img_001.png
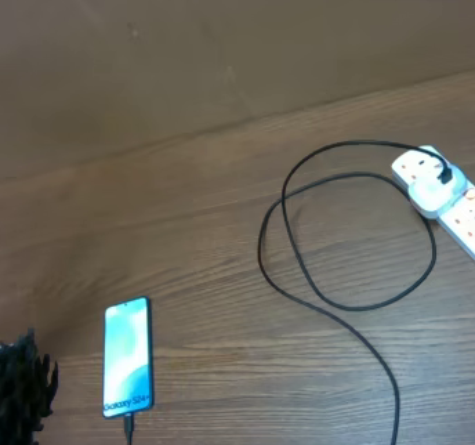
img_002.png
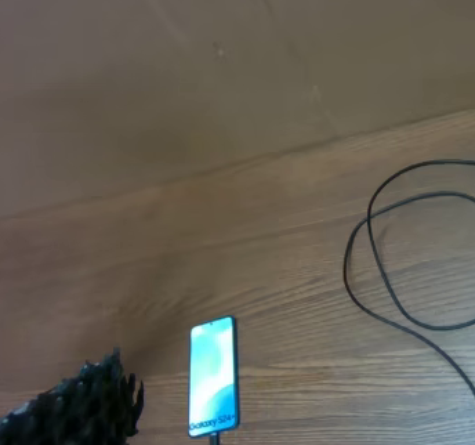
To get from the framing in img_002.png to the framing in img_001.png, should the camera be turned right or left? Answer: Right.
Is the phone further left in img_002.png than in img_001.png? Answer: No.
